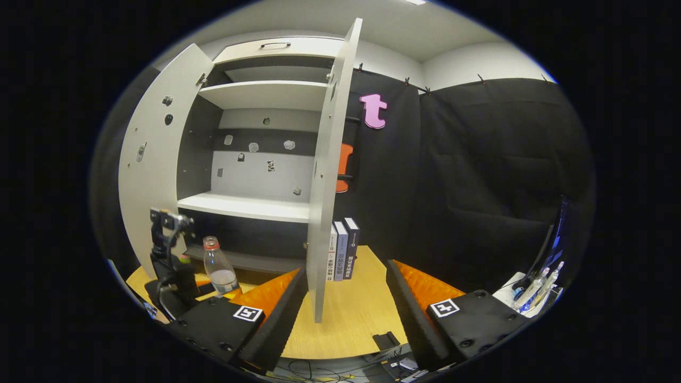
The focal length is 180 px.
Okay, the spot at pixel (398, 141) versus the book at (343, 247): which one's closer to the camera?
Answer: book at (343, 247)
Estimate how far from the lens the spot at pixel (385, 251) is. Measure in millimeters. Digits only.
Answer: 1260
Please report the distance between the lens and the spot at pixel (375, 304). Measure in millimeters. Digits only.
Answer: 563
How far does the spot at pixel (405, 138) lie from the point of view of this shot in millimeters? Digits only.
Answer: 1124
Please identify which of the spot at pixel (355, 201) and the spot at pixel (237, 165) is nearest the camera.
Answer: spot at pixel (237, 165)
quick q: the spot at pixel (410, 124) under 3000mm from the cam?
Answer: Yep.
